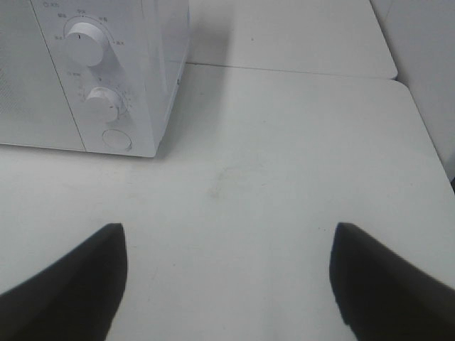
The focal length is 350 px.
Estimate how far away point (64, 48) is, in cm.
33.1
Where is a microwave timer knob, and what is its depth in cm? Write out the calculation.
Position in the image: (86, 42)
Endpoints: (76, 62), (95, 25)
Size in pixels = √((95 − 76)² + (62 − 25)²) = 42 px
Physical size ≈ 3.9 cm
Distance = focal length × physical size / size in pixels = 350 × 3.9 / 42 = 32.5 cm
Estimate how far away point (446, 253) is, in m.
0.412
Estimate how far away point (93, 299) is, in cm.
9.5
